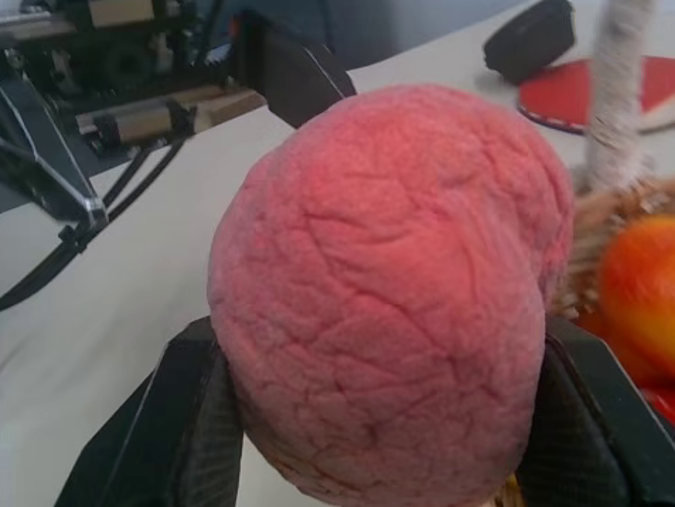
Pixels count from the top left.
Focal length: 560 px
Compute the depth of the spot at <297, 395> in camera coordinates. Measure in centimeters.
6.9 cm.
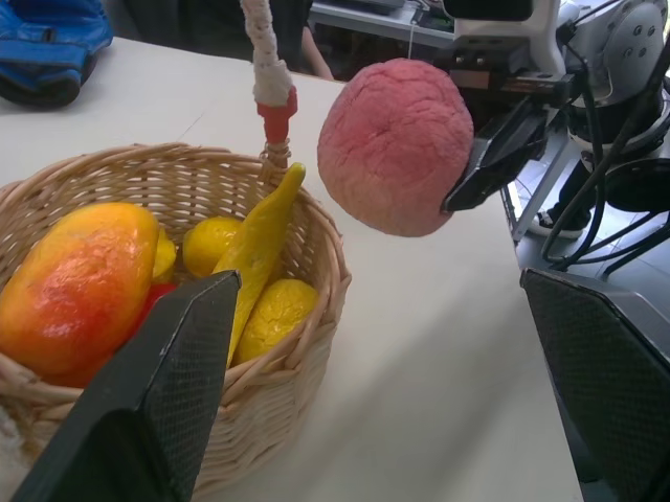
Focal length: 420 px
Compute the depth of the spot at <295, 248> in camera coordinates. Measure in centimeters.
28.4 cm.
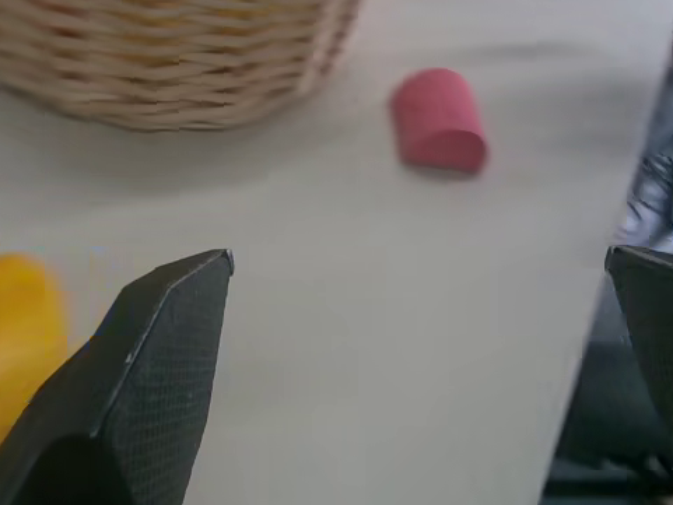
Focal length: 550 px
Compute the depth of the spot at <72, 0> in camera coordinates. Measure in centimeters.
17.7 cm.
